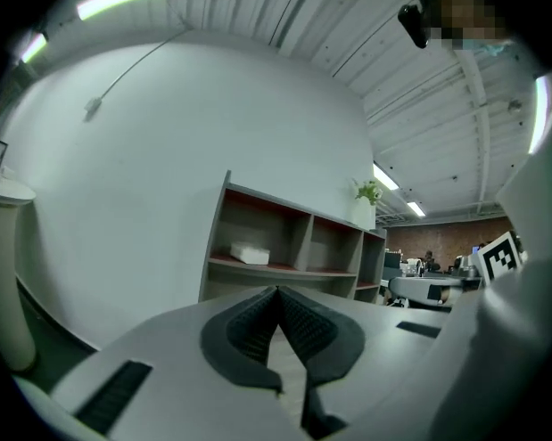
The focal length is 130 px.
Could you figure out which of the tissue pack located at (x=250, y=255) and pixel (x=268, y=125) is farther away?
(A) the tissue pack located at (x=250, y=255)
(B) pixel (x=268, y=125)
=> B
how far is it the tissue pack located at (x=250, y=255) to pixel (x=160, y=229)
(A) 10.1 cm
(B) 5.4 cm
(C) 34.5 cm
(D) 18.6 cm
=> C
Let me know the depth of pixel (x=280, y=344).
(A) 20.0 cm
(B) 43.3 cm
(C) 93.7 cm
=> B
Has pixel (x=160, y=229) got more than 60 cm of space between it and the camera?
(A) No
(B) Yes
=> A
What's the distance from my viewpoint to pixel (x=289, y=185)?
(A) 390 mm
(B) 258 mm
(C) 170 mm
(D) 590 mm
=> D
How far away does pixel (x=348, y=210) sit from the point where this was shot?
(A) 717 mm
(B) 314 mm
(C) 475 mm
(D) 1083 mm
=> A
